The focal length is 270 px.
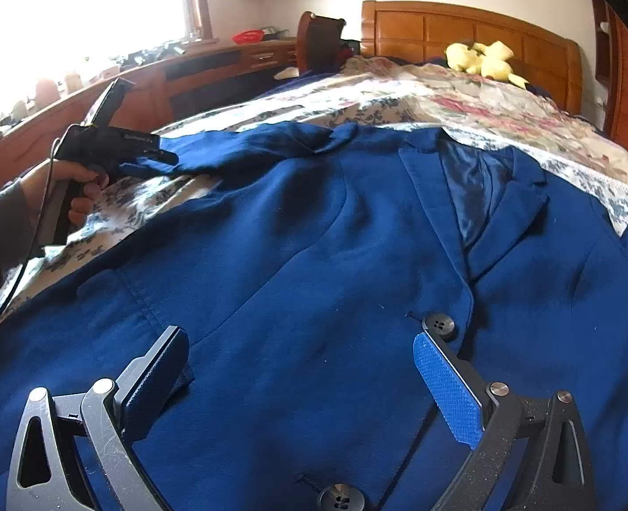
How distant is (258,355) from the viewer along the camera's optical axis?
132 millimetres

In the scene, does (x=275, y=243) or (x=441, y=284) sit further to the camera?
(x=275, y=243)

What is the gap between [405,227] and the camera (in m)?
0.22

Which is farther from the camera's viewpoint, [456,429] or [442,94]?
[442,94]

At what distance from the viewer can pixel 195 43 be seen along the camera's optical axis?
1206 millimetres

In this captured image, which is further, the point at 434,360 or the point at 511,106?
the point at 511,106

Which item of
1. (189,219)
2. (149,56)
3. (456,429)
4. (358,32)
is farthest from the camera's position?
(358,32)

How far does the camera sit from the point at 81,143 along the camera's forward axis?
0.19 m

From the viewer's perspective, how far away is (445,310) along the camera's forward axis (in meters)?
0.14

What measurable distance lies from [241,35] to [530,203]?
191.6 cm

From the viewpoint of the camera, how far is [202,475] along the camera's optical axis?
0.263ft

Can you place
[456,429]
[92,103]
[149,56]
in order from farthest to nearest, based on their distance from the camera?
[149,56] > [92,103] > [456,429]

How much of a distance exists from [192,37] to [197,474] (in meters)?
2.04

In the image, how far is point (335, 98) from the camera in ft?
2.16

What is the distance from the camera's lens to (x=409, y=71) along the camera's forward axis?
1077 mm

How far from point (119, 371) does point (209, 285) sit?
0.08 metres

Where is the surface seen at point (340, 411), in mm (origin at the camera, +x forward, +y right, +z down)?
(107, 12, 69)

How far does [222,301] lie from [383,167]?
0.24 metres

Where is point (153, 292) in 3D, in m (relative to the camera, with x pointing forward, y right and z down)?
(0.164, -0.110, 0.026)

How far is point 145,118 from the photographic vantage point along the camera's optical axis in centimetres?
87.5

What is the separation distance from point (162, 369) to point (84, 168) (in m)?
0.28

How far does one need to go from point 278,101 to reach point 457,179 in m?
0.62

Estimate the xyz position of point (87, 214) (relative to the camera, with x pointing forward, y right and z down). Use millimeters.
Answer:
(228, -257, -46)
